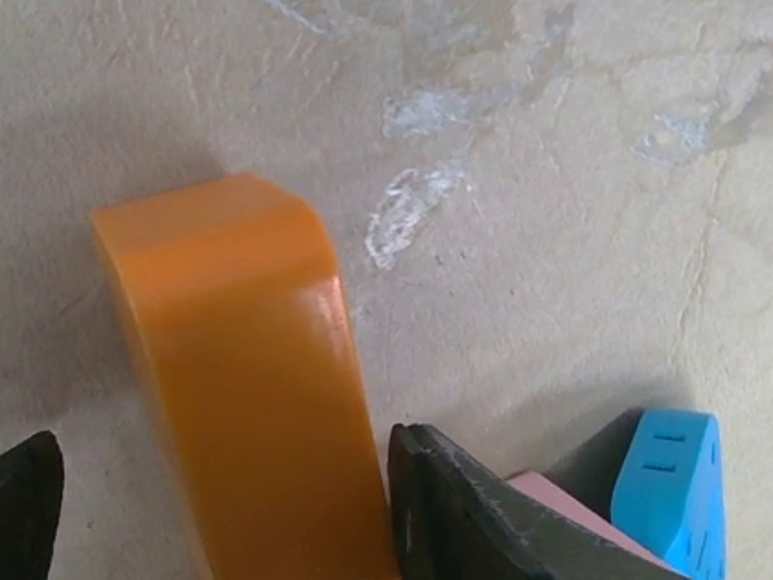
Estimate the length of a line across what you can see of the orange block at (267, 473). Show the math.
Actual span: about 3.1 cm
Opposite edges: (187, 497), (374, 442)
Span in pixels = sqrt((374 - 187)^2 + (497 - 442)^2) = 195 px
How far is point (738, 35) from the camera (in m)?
0.193
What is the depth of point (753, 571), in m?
0.259
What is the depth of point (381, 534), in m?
0.133
